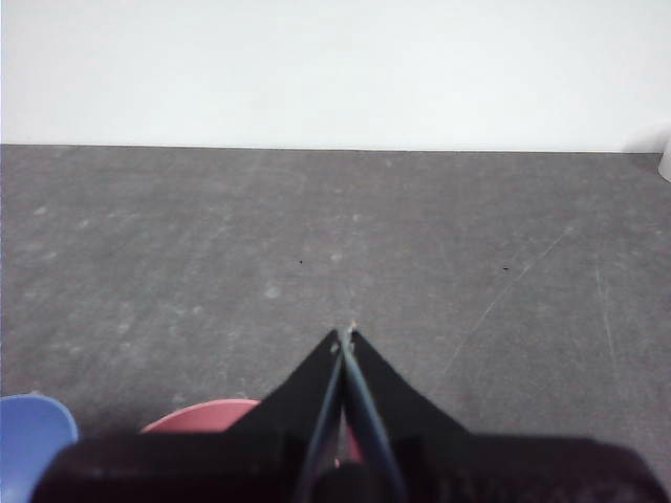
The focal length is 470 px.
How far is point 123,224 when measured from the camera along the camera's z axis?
607mm

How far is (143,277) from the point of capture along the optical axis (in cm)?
52.3

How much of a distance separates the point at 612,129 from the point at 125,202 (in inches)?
28.16

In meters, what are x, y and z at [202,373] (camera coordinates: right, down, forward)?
(-0.124, 0.109, 0.417)

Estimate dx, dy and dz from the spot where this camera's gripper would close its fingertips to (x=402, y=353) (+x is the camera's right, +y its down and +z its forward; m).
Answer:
(0.053, 0.068, 0.294)

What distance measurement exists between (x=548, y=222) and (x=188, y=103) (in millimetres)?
560

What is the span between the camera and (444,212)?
0.610 m

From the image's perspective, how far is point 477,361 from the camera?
0.419m

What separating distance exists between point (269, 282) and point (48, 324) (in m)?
0.219

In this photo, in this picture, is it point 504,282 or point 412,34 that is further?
point 412,34

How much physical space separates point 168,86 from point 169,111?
0.041m

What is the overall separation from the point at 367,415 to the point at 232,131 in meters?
0.740

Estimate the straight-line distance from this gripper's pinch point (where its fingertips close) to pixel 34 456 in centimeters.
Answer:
30.1

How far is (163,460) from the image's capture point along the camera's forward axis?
0.175 ft

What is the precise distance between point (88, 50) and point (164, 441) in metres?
0.813

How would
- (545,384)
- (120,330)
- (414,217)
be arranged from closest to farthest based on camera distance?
(545,384) → (120,330) → (414,217)

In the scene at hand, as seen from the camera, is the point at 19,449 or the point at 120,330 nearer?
the point at 19,449

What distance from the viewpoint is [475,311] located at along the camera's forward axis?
467mm

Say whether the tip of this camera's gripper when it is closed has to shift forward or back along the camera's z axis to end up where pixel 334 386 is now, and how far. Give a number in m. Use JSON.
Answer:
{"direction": "back", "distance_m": 0.030}

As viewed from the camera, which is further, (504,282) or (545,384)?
(504,282)

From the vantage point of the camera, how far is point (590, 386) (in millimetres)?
395

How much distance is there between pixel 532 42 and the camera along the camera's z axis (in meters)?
0.650

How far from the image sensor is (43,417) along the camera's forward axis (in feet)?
1.016

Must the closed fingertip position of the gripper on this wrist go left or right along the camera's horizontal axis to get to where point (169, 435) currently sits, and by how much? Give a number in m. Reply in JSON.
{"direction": "left", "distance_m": 0.021}

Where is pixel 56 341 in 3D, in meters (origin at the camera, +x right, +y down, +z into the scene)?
(-0.273, 0.087, 0.450)

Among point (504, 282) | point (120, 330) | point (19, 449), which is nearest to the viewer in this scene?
point (19, 449)

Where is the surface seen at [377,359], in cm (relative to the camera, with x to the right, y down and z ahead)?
(0.8, 2.5, 10.9)
